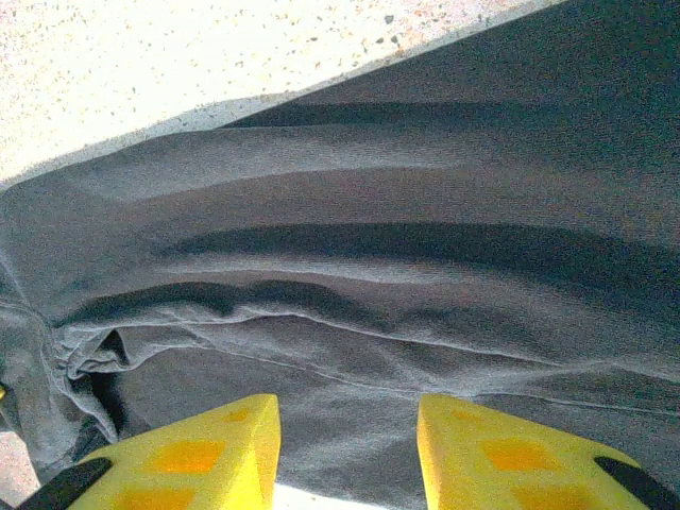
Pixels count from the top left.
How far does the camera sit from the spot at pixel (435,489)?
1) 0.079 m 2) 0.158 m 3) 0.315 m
1) 0.079 m
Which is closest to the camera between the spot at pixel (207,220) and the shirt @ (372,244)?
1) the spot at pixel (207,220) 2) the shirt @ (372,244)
2) the shirt @ (372,244)
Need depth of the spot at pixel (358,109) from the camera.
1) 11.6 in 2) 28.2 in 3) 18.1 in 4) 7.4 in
4) 7.4 in
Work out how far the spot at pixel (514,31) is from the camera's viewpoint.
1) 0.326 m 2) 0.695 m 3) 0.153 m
3) 0.153 m
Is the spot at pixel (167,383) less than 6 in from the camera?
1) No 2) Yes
1) No
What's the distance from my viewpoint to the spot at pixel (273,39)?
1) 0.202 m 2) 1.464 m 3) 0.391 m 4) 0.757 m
1) 0.202 m
